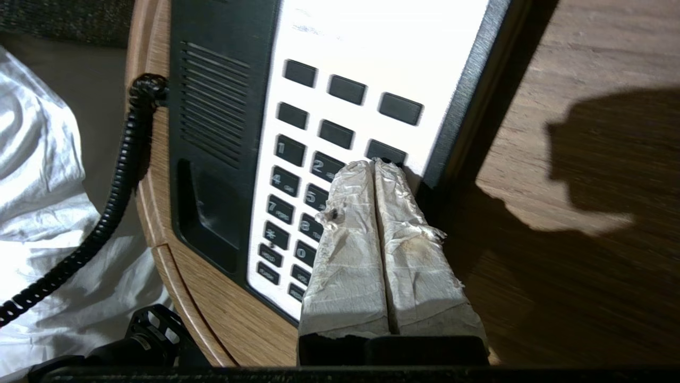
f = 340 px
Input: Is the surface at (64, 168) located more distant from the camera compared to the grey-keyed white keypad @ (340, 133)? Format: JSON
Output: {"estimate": true}
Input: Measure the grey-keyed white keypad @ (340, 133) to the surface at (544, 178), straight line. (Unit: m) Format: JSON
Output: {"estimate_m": 0.085}
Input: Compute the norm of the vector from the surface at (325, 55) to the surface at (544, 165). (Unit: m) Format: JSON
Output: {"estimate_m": 0.096}
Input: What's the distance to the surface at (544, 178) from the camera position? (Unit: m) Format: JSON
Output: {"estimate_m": 0.136}
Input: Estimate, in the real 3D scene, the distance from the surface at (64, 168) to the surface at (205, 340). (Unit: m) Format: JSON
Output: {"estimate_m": 0.379}
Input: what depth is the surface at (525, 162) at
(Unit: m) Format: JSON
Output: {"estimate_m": 0.139}
